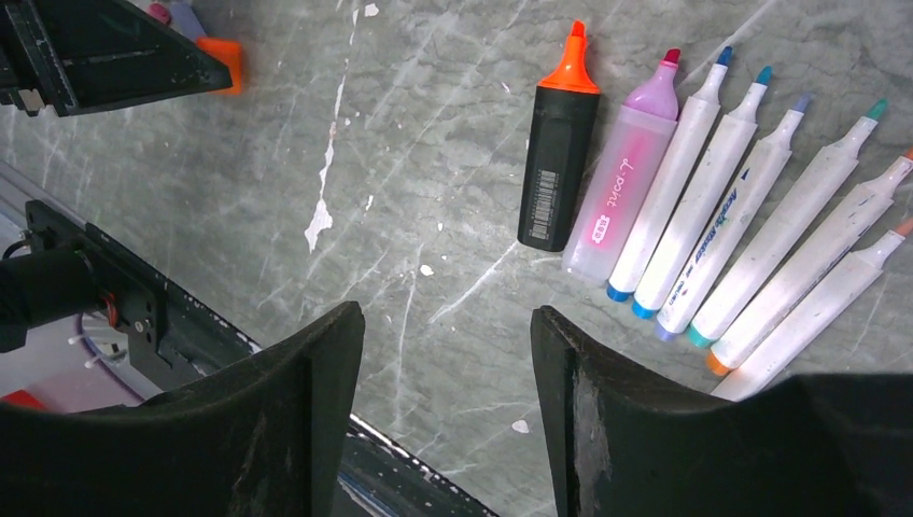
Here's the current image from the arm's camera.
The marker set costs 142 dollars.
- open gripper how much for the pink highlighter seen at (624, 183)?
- around 0.023m
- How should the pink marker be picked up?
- Grip it gently around the middle of its barrel, keeping clear of the tip.
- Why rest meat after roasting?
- Resting lets the juices settle, so less is lost when the meat is cut.
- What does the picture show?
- A row of markers and highlighters lies on a scuffed grey surface, with black gripper fingers in the foreground and other dark equipment at the left.
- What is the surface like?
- It is a worn, grey, marble-patterned surface with pale scratches and chipped spots.
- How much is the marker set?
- The marker set costs 142 dollars.
